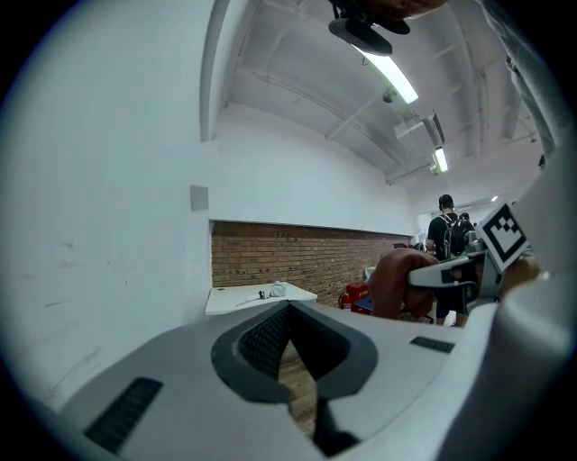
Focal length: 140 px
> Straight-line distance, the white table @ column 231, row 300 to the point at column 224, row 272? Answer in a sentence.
The distance from the white table @ column 231, row 300 to the point at column 224, row 272 is 0.47 metres.
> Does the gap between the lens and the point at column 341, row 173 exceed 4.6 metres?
Nope
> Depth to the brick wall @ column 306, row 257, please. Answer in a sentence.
The brick wall @ column 306, row 257 has a depth from the camera of 1.81 metres.
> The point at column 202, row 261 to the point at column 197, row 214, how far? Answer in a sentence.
The 3D distance between the point at column 202, row 261 and the point at column 197, row 214 comes to 0.44 metres.
